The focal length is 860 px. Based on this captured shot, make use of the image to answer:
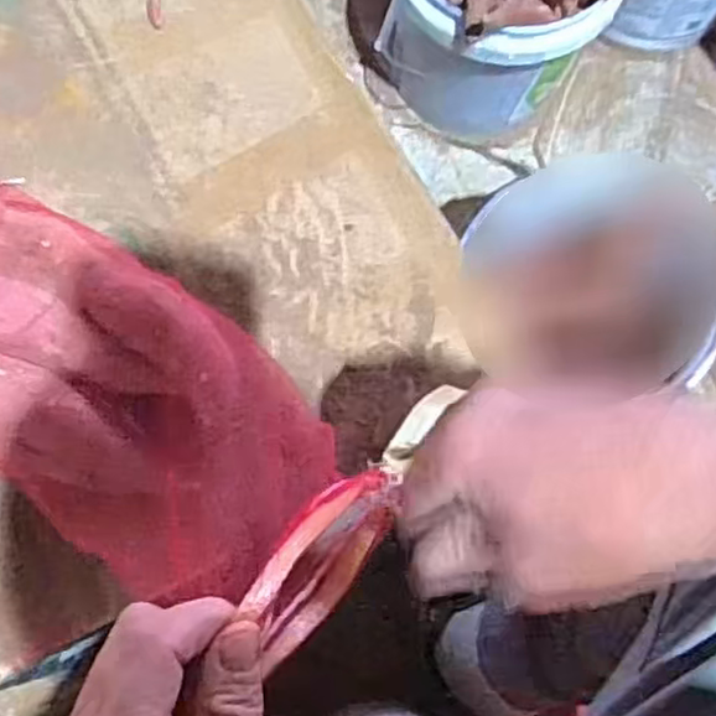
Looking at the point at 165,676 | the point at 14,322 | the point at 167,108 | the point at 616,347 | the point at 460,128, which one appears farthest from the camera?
the point at 460,128

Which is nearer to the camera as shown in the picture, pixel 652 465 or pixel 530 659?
pixel 652 465

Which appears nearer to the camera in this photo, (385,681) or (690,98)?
(385,681)

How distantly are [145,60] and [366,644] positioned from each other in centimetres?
51.1

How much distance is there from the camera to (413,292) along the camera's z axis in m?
0.54

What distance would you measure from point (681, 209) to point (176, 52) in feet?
1.30

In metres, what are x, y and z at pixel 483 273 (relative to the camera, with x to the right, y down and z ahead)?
(0.109, -0.075, 0.770)

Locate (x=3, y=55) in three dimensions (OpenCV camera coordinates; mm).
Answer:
(-248, -211, 577)

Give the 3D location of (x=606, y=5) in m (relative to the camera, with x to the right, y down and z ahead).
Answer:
(0.211, -0.303, 0.765)

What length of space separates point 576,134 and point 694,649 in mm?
695

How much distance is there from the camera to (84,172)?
55.4cm

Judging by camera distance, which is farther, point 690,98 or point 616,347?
point 690,98

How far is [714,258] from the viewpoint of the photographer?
673mm

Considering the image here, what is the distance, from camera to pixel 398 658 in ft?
2.41

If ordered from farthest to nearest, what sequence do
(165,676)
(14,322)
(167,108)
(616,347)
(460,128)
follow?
(460,128) → (616,347) → (167,108) → (14,322) → (165,676)

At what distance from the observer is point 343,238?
0.55m

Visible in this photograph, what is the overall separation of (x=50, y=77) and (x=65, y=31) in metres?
0.04

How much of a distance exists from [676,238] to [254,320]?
0.35 metres

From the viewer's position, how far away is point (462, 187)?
3.037ft

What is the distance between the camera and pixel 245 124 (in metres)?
0.57

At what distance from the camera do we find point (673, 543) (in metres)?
0.27

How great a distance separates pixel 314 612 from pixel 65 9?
44.4 cm

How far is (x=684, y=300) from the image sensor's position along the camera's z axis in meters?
0.69
